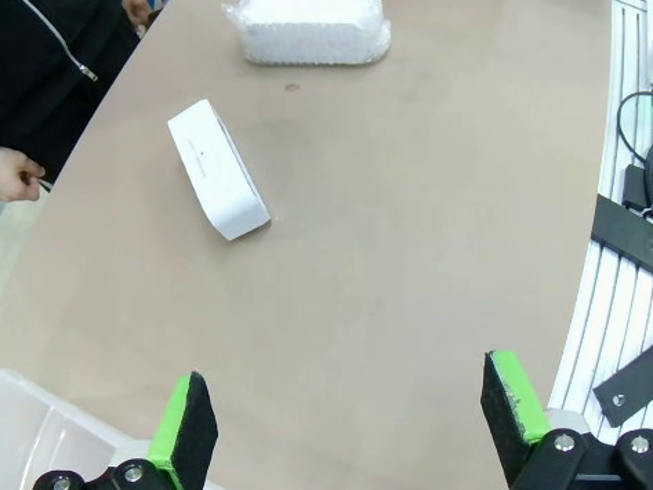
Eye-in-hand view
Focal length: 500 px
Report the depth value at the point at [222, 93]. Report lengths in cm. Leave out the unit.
56.4
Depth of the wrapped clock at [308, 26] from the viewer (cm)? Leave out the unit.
49.5
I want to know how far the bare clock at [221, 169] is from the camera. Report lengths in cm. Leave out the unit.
44.9
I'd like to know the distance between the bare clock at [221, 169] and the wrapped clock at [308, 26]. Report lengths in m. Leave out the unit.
0.185
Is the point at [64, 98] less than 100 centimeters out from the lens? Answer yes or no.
Yes
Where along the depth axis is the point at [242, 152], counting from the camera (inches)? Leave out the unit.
21.0
